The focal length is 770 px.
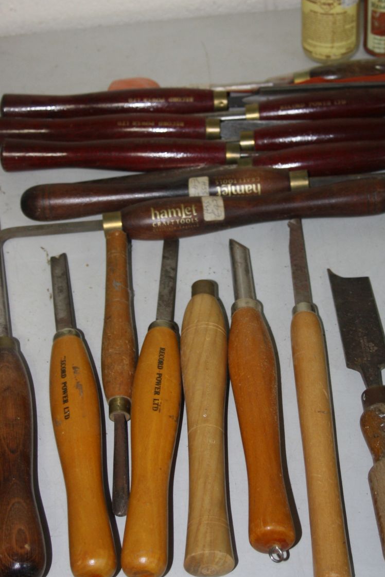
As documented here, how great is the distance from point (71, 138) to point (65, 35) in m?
0.32

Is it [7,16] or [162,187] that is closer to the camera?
[162,187]

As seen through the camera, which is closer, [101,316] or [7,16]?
[101,316]

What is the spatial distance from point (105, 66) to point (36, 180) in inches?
9.9

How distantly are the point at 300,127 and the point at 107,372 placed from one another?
37 centimetres

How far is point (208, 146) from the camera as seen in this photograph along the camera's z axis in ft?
2.73

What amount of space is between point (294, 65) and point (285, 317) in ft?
1.46

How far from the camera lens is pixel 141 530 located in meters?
0.53

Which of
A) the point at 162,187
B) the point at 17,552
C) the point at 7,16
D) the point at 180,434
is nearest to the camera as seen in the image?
the point at 17,552

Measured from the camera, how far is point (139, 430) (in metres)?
0.59

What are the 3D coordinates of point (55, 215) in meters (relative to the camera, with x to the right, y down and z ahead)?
(-0.14, -0.08, 0.79)

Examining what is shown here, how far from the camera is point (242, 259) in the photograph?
730 mm

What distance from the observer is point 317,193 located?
2.50 feet

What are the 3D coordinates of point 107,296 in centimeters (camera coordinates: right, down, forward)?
(-8, 1, 71)

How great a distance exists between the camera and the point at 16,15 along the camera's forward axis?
110 cm

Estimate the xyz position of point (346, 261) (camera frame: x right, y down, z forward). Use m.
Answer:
(0.15, -0.03, 0.76)

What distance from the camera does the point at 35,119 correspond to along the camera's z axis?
894mm

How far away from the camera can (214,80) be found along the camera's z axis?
3.28 ft

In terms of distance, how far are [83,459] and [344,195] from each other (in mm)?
367

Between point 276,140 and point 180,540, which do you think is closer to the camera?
point 180,540

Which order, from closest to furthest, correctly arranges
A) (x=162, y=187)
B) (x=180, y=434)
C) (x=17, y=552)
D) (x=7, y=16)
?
1. (x=17, y=552)
2. (x=180, y=434)
3. (x=162, y=187)
4. (x=7, y=16)

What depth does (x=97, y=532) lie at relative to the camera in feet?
1.78

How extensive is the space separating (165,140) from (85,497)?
42cm
